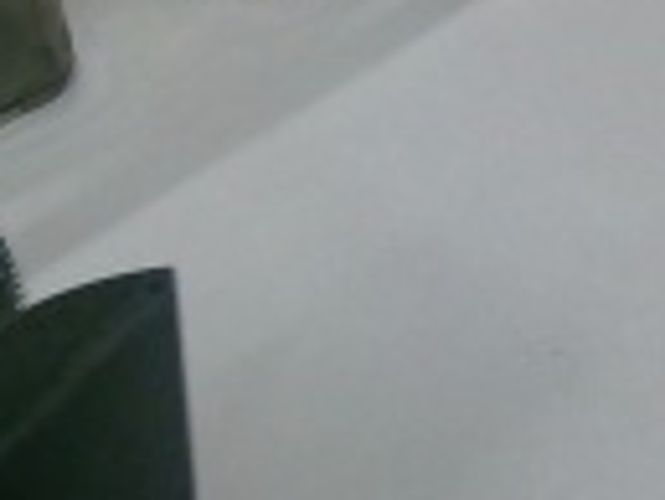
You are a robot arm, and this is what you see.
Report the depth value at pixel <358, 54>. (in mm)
Estimated at 219 millimeters.

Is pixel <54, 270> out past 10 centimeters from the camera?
yep

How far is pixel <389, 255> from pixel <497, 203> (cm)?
About 2.2 centimeters.

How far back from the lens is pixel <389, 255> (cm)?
Estimated at 18.5 centimeters.

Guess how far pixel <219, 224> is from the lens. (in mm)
The camera is 190 millimeters from pixel <219, 224>.

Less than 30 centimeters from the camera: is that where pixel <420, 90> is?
yep

